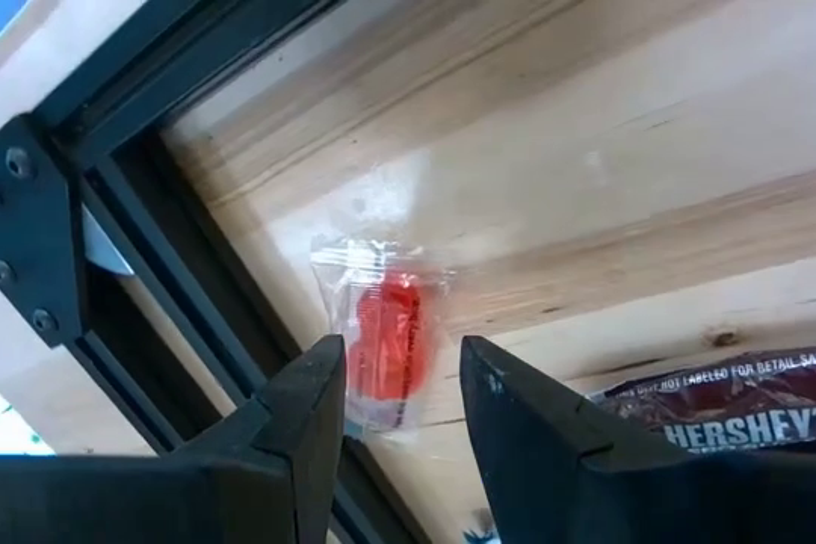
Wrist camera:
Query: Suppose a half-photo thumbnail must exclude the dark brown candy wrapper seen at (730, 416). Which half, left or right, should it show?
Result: left
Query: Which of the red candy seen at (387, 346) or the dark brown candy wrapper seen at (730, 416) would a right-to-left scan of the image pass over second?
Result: the red candy
